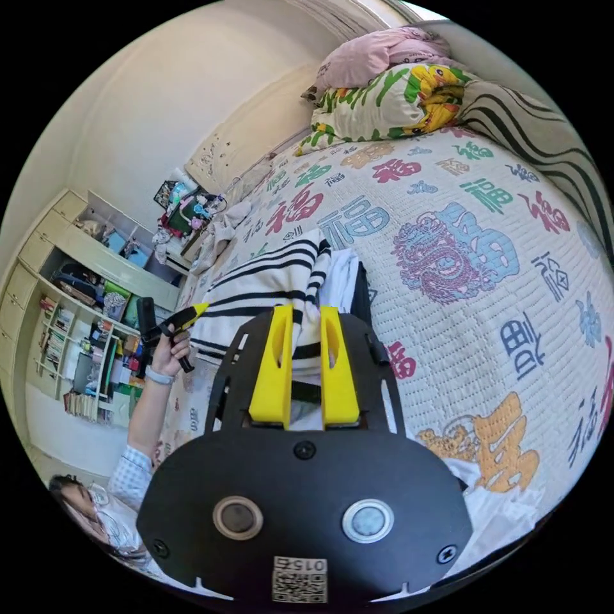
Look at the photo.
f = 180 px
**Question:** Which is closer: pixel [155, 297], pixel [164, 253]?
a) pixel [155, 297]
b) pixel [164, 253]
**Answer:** b)

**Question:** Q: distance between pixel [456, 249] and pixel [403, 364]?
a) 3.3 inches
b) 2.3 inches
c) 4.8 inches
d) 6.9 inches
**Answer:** d)

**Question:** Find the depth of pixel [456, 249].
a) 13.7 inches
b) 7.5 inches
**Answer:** b)

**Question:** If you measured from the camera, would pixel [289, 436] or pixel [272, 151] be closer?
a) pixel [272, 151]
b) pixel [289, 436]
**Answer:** b)

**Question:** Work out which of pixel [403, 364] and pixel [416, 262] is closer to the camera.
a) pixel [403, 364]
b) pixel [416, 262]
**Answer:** a)

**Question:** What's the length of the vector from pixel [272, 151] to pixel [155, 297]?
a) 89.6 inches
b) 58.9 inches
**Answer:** a)

